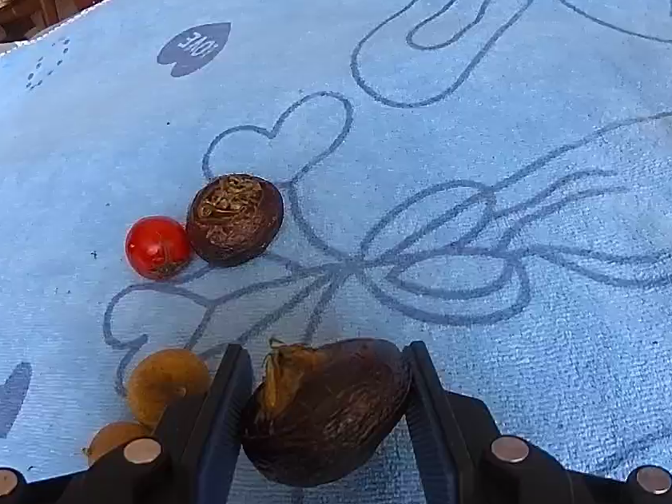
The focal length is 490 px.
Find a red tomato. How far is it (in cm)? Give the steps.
Position in the image: (159, 250)
Endpoints: (158, 216), (158, 279)
Size in pixels = 279 - 216 = 63 px
Actual size ≈ 2.5 cm
Depth = focal length × actual size / size in pixels = 490 × 2.5 / 63 = 19.4 cm
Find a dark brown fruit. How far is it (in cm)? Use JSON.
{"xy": [319, 412], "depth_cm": 9.3}
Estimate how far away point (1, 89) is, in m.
0.45
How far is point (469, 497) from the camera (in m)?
0.07
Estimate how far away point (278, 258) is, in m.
0.19
